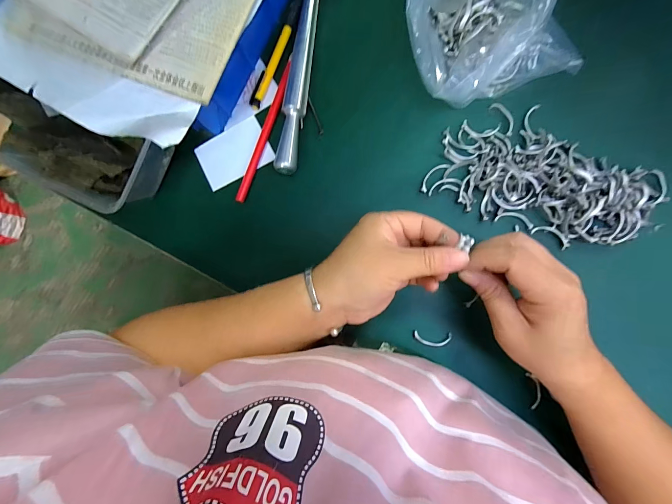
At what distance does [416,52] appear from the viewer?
291mm

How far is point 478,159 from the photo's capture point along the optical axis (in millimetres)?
303

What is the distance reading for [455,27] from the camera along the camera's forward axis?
28.0 cm

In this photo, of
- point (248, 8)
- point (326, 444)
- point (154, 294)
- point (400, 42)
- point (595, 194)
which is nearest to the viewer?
point (326, 444)

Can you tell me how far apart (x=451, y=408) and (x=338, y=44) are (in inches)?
13.92

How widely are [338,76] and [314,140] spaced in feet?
0.235

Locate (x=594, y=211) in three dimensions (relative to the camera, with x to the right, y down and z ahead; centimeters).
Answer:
(23.5, -3.7, 28.3)

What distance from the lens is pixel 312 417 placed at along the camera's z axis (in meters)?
0.162

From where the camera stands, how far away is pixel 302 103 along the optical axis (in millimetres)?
310

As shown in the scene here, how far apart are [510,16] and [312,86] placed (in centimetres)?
18.6

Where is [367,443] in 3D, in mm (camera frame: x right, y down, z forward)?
(17, 103, 168)

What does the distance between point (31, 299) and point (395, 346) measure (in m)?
1.516

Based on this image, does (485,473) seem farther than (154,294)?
No

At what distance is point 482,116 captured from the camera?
0.308m

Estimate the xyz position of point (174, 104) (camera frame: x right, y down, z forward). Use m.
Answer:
(-0.126, -0.115, 0.243)

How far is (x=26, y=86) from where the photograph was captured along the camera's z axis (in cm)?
24.4

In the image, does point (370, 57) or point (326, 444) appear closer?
point (326, 444)

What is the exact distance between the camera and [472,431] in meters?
0.213

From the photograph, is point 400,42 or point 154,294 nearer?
point 400,42

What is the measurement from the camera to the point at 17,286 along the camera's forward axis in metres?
1.179

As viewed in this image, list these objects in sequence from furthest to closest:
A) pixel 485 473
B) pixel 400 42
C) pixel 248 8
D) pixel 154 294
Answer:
pixel 154 294 → pixel 400 42 → pixel 248 8 → pixel 485 473

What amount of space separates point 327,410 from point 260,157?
0.828 ft

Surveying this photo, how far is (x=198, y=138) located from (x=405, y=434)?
1.095ft
